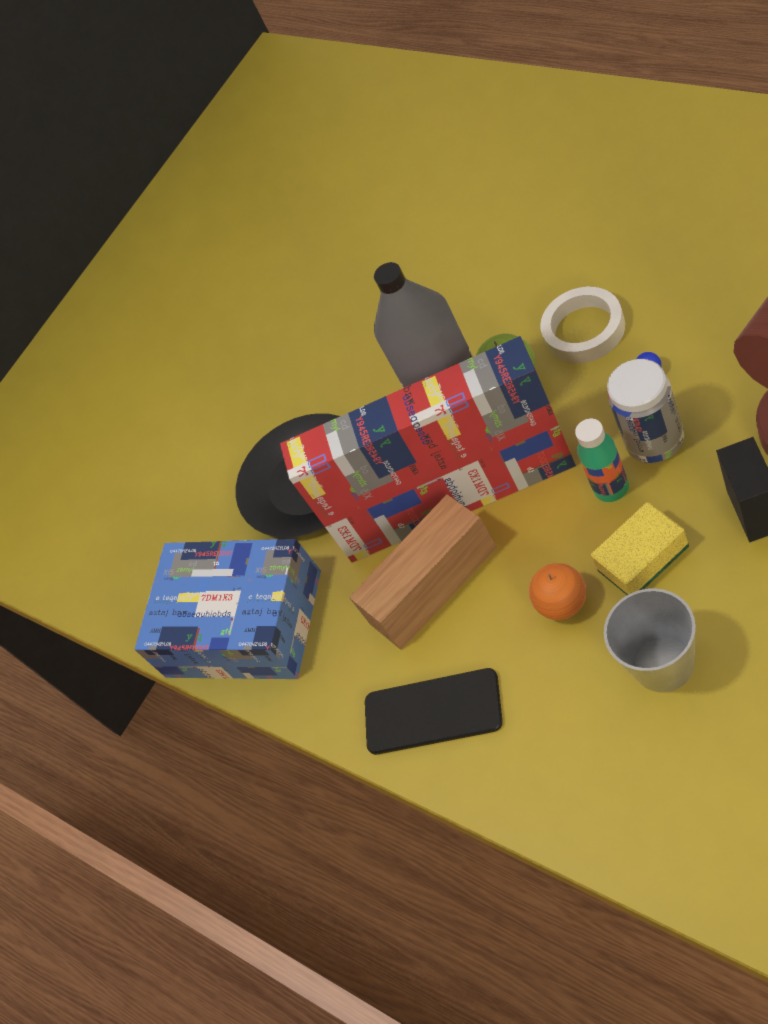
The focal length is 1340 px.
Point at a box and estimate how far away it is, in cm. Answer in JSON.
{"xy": [429, 450], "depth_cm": 149.0}
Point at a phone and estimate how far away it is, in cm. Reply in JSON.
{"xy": [433, 711], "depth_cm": 146.6}
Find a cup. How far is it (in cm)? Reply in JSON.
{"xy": [653, 638], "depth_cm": 142.4}
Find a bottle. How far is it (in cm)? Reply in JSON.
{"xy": [601, 461], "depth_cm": 147.2}
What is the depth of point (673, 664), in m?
1.320
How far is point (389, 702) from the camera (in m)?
1.491
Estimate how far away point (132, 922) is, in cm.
227.4
